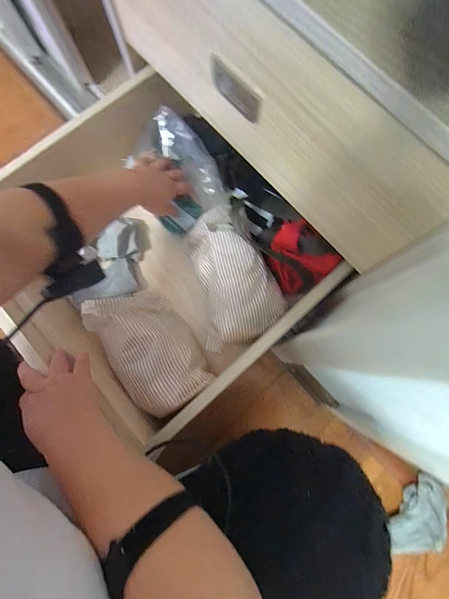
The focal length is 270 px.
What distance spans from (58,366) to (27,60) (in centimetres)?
74.8

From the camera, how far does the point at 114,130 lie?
1.779 ft

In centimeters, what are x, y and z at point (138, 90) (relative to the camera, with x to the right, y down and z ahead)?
(-14.3, -35.1, 47.4)

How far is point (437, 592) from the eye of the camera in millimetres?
534

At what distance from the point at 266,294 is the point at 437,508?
57.4cm

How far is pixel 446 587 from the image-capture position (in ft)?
1.76

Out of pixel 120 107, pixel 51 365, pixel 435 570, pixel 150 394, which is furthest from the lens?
pixel 435 570

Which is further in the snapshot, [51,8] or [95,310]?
[51,8]

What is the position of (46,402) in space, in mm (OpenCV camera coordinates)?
(-204, 118, 320)

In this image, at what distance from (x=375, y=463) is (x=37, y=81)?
119.7 centimetres

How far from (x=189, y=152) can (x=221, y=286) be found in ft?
0.97

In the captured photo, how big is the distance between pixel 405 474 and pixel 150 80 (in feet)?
2.97

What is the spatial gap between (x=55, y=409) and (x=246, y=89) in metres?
0.41

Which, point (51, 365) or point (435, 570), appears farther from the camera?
point (435, 570)

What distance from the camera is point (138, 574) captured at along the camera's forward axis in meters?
0.19

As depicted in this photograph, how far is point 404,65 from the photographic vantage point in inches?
8.24

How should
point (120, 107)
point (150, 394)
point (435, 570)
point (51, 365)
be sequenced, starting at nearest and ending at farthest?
1. point (51, 365)
2. point (150, 394)
3. point (120, 107)
4. point (435, 570)

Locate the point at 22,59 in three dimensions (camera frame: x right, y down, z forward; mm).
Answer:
(-466, -556, 666)

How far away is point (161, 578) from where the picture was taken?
190 millimetres

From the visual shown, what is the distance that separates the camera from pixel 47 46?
0.65 meters

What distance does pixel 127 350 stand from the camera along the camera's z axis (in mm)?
436

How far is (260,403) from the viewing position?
624 millimetres

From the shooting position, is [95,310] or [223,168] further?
[223,168]
